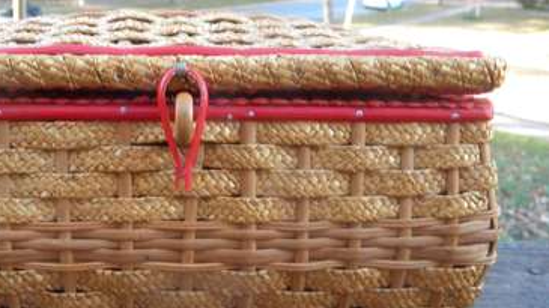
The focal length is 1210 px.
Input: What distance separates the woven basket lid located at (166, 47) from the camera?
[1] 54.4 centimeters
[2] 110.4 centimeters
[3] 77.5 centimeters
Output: 1
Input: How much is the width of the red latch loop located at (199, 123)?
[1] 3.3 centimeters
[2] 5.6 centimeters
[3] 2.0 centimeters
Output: 3
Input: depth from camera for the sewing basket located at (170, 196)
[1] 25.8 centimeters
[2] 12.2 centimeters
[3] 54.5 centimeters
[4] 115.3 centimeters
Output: 3
